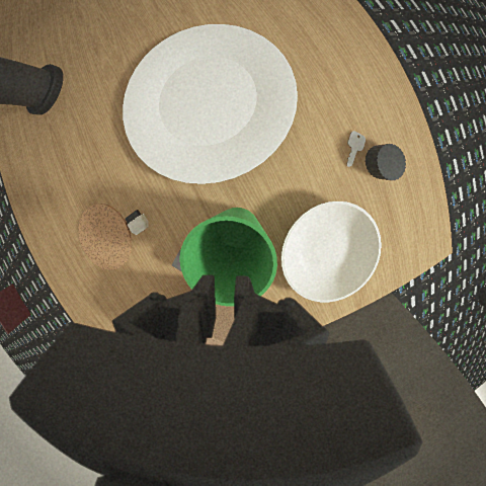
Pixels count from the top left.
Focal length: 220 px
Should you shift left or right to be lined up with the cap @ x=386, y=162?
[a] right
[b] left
[a] right
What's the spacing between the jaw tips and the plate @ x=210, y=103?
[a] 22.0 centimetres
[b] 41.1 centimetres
[a] 22.0 centimetres
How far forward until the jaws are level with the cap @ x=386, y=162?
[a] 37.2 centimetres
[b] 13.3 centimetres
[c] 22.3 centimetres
[b] 13.3 centimetres
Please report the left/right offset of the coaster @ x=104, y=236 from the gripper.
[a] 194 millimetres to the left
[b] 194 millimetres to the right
[a] 194 millimetres to the left
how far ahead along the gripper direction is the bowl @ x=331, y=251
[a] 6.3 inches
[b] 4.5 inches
[a] 6.3 inches
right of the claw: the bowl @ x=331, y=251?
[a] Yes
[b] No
[a] Yes
